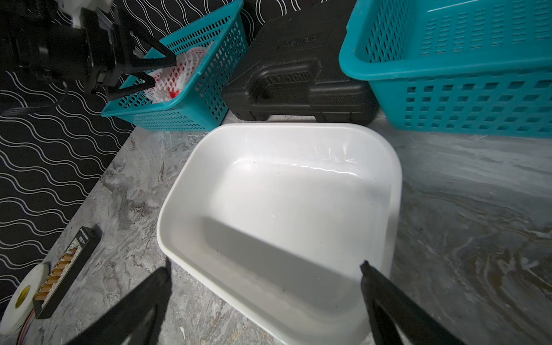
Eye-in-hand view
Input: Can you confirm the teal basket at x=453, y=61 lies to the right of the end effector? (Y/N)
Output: Y.
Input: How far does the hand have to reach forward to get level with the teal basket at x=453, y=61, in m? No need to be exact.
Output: 0.06 m.
